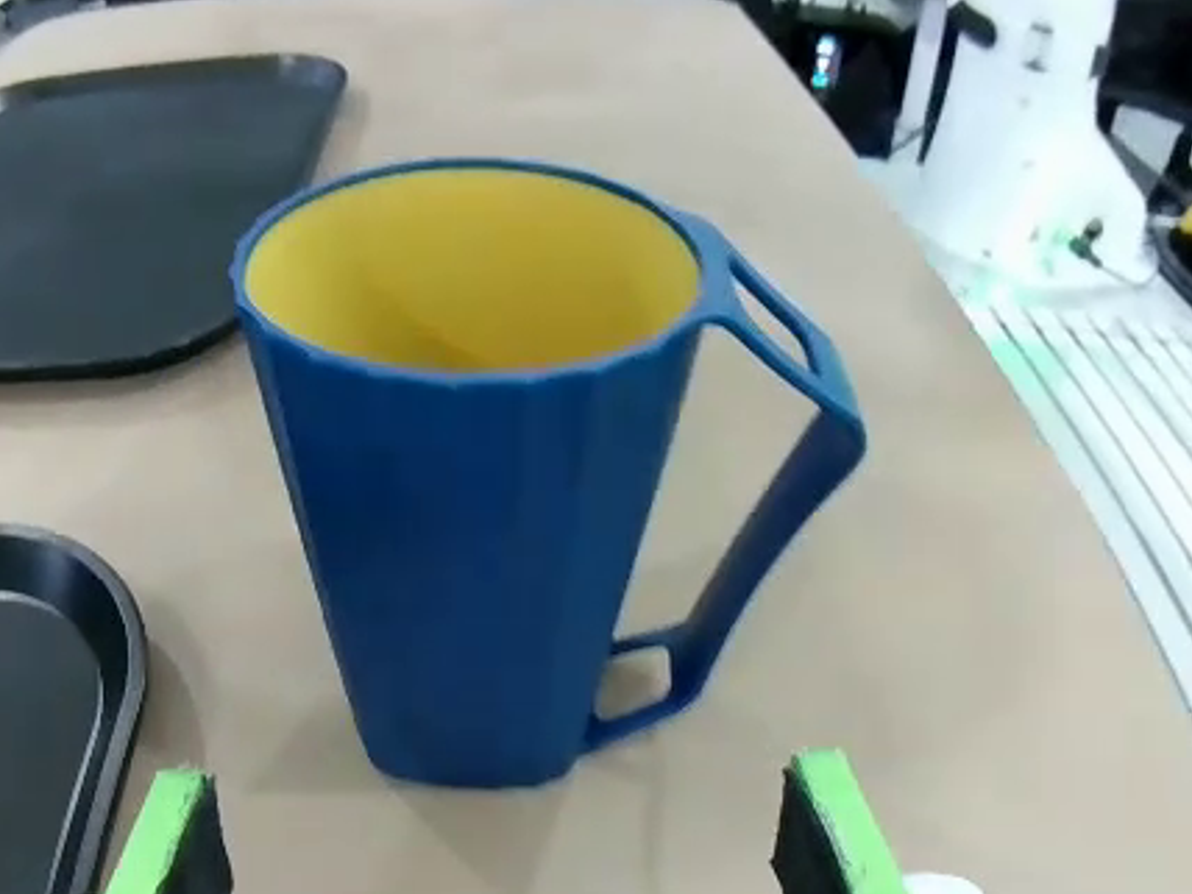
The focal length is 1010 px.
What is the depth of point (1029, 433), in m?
0.32
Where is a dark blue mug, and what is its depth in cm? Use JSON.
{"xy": [477, 522], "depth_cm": 15.4}
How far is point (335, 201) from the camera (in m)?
0.18
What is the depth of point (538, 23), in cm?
67.3
